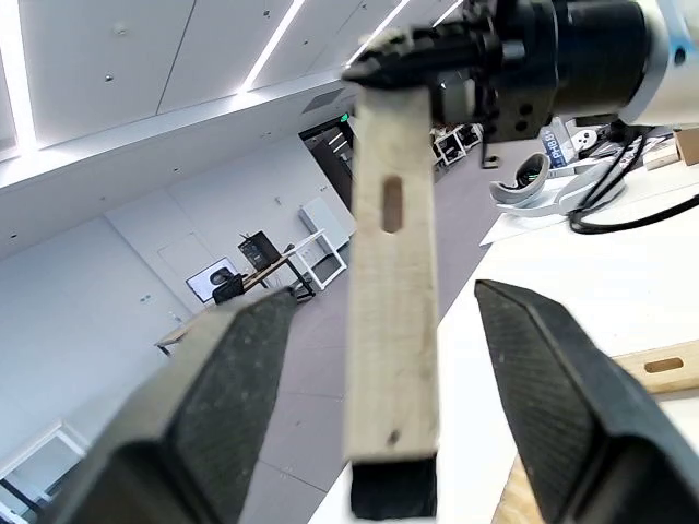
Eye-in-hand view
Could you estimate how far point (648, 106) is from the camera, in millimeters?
It's about 175 mm away.

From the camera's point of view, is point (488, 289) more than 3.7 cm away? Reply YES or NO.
YES.

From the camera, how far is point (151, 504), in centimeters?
Roughly 5.1 cm from the viewpoint.

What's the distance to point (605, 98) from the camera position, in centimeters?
Looks like 17.8 cm.

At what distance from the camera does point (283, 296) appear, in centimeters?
Close to 9.2 cm.

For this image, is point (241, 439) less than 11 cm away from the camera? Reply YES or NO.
YES.

